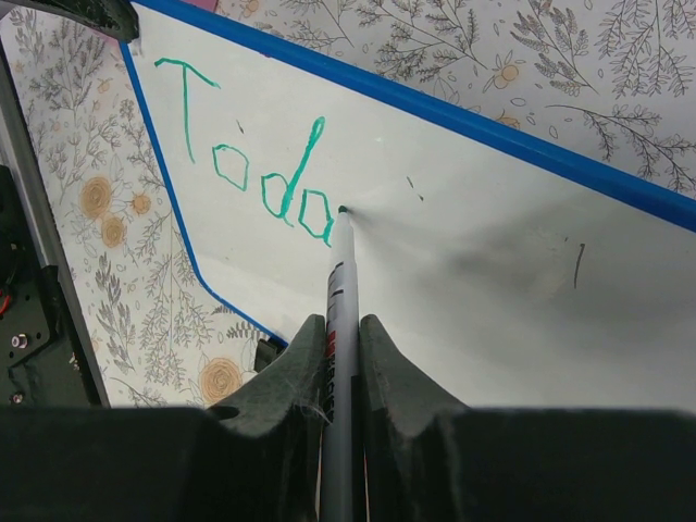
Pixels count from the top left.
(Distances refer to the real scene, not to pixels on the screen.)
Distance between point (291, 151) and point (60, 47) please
~42.7 cm

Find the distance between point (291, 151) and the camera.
Roughly 18.8 cm.

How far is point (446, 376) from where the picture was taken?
22.1 cm.

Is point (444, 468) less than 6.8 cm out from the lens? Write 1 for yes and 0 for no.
1

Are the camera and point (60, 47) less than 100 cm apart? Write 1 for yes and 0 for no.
1

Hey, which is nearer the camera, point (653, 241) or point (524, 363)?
Point (653, 241) is closer to the camera.

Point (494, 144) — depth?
The depth is 13.3 cm.

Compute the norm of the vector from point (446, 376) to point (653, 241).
Around 11.8 cm.

